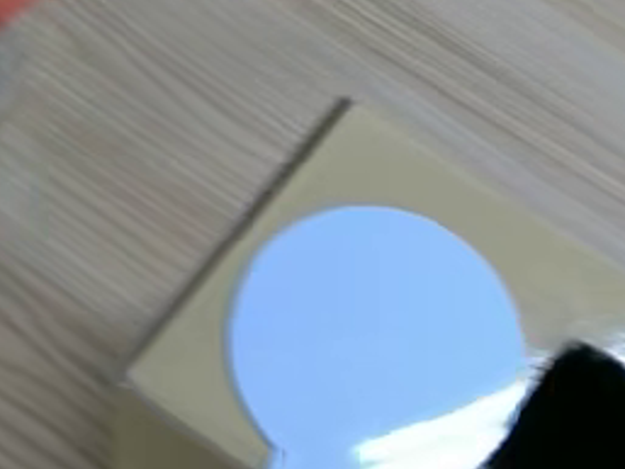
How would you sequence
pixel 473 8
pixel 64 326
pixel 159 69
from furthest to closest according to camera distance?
pixel 473 8
pixel 159 69
pixel 64 326

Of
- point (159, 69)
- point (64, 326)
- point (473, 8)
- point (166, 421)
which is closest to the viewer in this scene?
point (166, 421)

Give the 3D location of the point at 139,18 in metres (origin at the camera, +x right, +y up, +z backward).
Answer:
(-0.069, 0.088, -0.392)

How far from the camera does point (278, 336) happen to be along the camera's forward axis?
0.226 m

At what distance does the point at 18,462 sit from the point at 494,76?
238 millimetres

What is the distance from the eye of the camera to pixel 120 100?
1.218ft

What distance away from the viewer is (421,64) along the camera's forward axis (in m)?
0.406

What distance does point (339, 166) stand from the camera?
0.822ft

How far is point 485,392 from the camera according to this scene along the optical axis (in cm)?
22.4

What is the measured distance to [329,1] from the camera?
1.356 feet

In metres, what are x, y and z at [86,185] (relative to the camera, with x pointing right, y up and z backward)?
(-0.079, 0.018, -0.353)

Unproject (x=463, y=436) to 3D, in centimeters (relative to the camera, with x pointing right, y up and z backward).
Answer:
(3.4, -4.5, -21.8)

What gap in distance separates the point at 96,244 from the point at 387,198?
13.4 centimetres

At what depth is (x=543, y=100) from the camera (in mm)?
409

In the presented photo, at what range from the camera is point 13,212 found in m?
0.344

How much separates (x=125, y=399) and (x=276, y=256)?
0.046 m

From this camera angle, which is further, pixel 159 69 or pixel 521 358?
pixel 159 69

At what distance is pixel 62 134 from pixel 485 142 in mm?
165

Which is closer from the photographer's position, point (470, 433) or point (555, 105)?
point (470, 433)

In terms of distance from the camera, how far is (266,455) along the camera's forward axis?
0.702 feet

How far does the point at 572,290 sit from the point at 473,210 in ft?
0.109

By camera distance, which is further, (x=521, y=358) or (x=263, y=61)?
(x=263, y=61)

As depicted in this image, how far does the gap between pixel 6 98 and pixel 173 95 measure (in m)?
0.060
